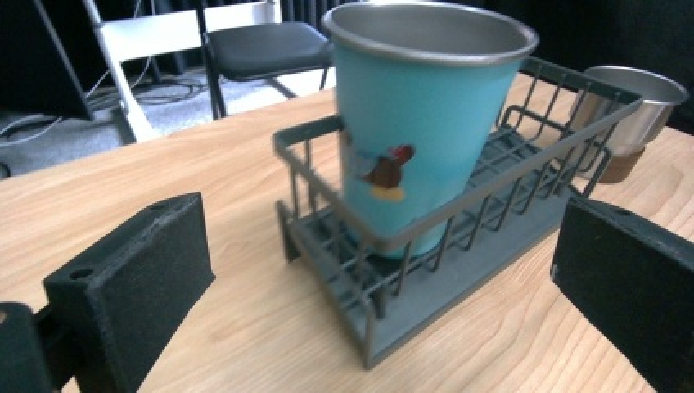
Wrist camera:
**Question:** Ranking the teal metal cup at pixel (426, 123) and the bare steel cup at pixel (653, 120) by distance from the camera, which comes out farther?
(A) the teal metal cup
(B) the bare steel cup
**Answer:** B

**Question:** What's the z-distance of point (616, 64) from the camera?
(A) 53.3 centimeters
(B) 108.9 centimeters
(C) 76.2 centimeters
**Answer:** B

**Question:** how far apart the bare steel cup at pixel (653, 120) and the teal metal cup at pixel (426, 123)
(A) 5.8 centimeters
(B) 58.7 centimeters
(C) 12.6 centimeters
(D) 27.2 centimeters
**Answer:** D

**Question:** Check the photo: how much farther is point (642, 20) than point (311, 133)?
(A) 165.0 centimeters
(B) 115.9 centimeters
(C) 81.4 centimeters
(D) 234.9 centimeters
**Answer:** C

